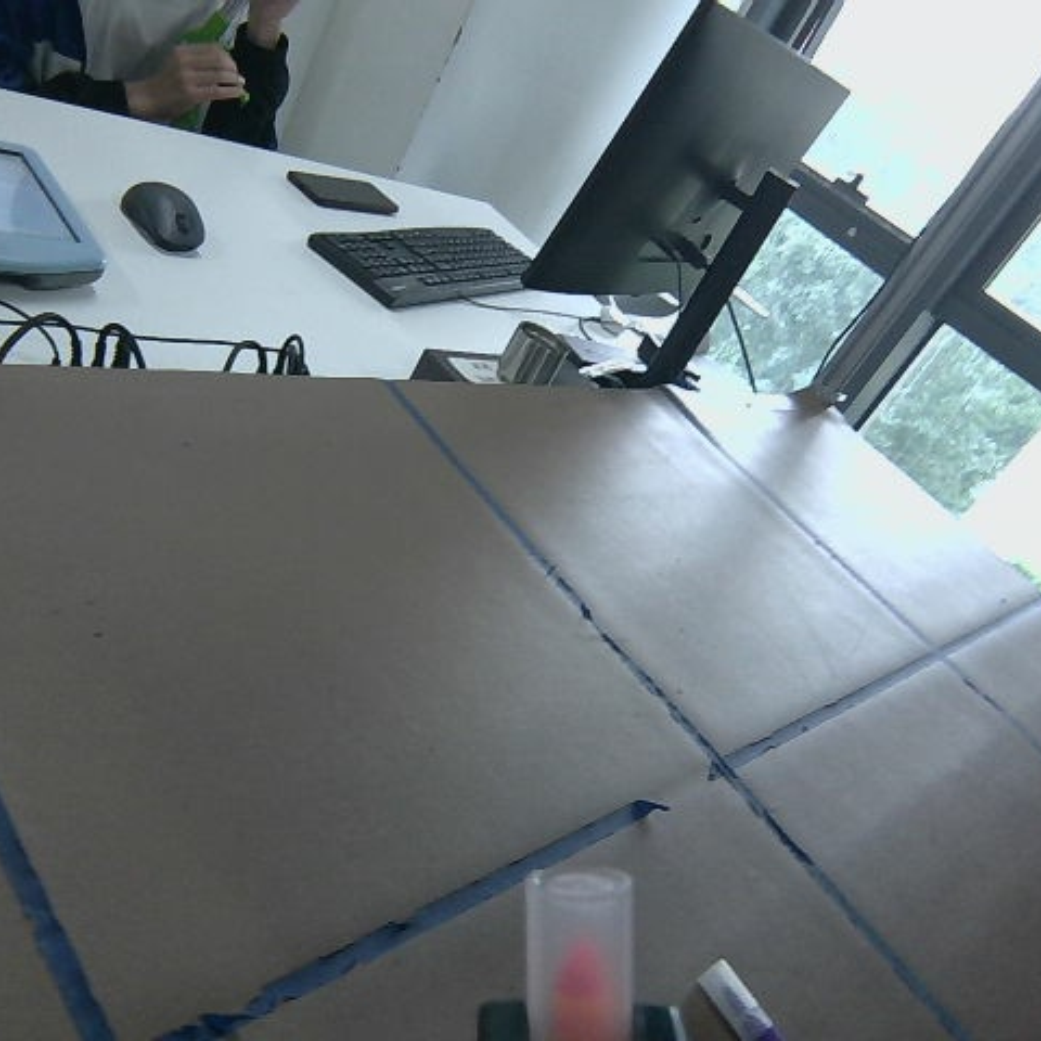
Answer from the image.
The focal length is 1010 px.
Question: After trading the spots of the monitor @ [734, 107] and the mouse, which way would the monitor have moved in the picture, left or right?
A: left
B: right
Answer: A

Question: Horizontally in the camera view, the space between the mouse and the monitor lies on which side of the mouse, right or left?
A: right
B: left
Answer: A

